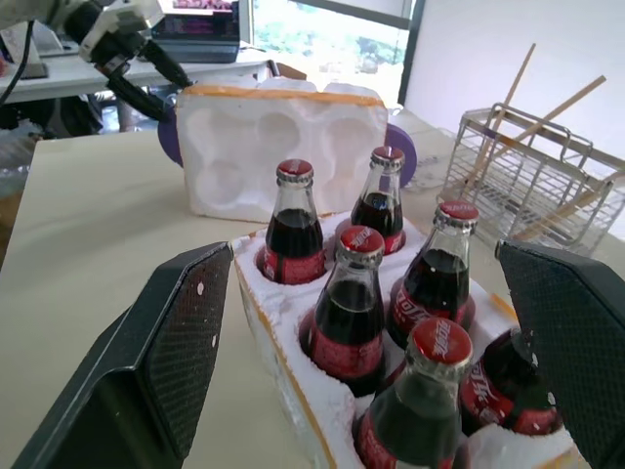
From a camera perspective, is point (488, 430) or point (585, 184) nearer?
point (488, 430)

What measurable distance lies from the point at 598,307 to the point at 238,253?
0.973 feet

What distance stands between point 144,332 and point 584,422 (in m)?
0.078

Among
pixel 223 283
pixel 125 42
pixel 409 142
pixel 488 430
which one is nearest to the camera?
pixel 223 283

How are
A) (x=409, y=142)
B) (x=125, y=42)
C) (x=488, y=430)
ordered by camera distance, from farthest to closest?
(x=409, y=142) → (x=125, y=42) → (x=488, y=430)

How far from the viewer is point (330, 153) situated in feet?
1.527

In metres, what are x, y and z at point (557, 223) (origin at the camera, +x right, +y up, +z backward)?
(0.312, 0.014, -0.479)

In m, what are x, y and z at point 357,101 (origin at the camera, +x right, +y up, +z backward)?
(0.055, 0.150, -0.433)

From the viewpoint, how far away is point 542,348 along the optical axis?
3.20 inches

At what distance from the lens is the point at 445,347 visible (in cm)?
16.9

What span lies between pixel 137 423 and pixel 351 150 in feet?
1.413

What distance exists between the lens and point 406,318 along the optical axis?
27.9 cm

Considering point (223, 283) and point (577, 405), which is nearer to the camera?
point (577, 405)

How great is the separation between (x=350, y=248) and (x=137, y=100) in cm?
36.7

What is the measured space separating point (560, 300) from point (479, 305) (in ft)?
0.790

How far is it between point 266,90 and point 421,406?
37.4 centimetres

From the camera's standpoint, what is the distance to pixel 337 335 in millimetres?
245

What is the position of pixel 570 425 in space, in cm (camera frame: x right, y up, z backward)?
(4.9, -3.6, -7.1)

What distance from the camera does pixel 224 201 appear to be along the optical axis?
0.520m

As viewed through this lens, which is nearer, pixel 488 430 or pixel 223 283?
pixel 223 283

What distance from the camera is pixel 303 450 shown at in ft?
0.959

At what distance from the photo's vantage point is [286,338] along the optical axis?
0.894ft

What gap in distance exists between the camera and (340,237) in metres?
0.230
